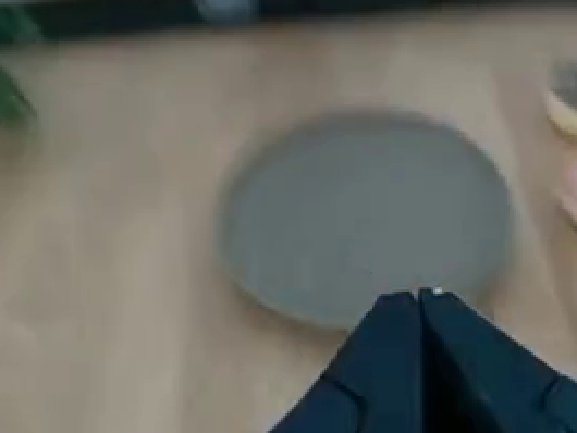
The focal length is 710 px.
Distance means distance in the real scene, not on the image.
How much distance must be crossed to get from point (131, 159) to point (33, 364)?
0.581 ft

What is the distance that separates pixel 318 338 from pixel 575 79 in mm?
302

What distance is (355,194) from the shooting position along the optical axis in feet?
1.626

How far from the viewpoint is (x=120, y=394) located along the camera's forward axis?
42.1 cm

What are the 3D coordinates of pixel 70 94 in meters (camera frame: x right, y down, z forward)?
(-0.187, -0.106, 0.620)

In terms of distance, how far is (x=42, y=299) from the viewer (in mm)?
475

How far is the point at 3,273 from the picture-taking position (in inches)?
19.44

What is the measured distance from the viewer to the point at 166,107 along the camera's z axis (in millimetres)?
594

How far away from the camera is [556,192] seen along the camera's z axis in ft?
1.581

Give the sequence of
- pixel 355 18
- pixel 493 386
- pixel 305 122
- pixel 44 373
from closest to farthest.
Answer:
pixel 493 386 → pixel 44 373 → pixel 305 122 → pixel 355 18

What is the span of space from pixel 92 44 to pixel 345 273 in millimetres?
366

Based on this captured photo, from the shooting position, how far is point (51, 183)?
0.548m

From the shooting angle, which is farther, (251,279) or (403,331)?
(251,279)

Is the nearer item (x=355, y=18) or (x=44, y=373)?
(x=44, y=373)

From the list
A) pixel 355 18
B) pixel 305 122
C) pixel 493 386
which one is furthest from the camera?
pixel 355 18

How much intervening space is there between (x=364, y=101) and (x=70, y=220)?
245 millimetres

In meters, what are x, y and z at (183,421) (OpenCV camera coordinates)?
(-0.058, 0.114, 0.406)

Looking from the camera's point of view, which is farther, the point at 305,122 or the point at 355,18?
the point at 355,18

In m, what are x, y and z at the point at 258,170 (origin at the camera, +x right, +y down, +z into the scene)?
(-0.022, -0.034, 0.521)

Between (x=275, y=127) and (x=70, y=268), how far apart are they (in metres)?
0.187

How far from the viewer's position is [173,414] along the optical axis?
1.344ft

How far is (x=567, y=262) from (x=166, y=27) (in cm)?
42.4

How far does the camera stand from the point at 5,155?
0.576 m
